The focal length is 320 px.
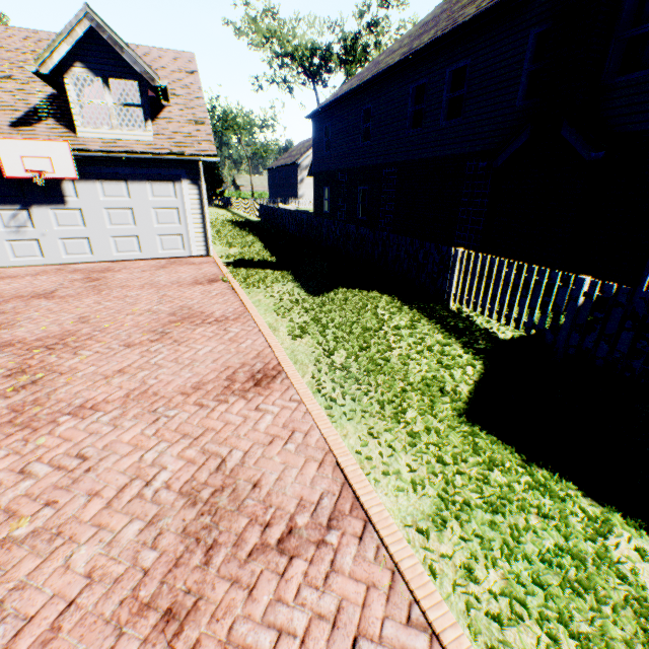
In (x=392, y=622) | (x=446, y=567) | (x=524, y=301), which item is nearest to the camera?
(x=392, y=622)

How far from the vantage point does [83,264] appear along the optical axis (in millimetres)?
11336

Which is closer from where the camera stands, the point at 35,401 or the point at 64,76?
the point at 35,401

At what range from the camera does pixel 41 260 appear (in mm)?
10828

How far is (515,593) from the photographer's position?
8.59ft

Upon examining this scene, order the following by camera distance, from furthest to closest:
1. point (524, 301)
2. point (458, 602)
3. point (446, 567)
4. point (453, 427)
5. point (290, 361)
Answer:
point (524, 301) → point (290, 361) → point (453, 427) → point (446, 567) → point (458, 602)

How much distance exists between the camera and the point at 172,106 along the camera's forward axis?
39.6 ft

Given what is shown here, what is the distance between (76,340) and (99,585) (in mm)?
4806

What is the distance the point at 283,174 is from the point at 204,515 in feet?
189

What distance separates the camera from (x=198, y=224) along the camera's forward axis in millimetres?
12141

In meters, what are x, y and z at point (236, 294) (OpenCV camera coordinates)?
(-2.32, -0.79, 8.58)

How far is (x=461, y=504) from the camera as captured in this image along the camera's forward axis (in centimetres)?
329

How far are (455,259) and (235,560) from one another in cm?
689

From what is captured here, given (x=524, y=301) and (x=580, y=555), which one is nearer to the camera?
(x=580, y=555)

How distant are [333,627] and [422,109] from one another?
593 inches

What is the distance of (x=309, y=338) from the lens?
625 centimetres

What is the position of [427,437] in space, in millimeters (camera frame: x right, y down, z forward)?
(1306, 1435, 4117)

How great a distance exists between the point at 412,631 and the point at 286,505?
1.38 m

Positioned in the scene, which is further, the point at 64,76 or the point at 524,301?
the point at 64,76

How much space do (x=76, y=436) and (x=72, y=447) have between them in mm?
186

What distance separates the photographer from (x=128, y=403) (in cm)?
444

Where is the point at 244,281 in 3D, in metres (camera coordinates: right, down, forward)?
(-2.33, -1.26, 9.49)

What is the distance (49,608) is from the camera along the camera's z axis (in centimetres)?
240
